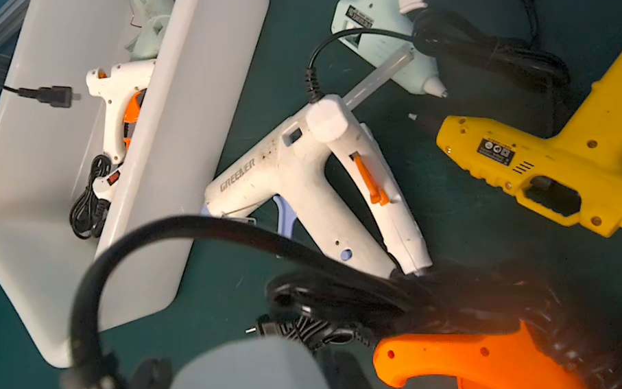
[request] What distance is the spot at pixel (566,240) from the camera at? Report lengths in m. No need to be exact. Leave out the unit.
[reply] 0.31
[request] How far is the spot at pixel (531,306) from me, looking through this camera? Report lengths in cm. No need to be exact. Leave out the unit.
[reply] 29
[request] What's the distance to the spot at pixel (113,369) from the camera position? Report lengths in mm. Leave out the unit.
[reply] 64
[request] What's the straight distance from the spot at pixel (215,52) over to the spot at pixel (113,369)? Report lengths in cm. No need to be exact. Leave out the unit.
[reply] 36
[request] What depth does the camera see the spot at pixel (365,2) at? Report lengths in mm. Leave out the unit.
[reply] 367
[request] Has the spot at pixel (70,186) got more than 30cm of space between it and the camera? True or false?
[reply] True.
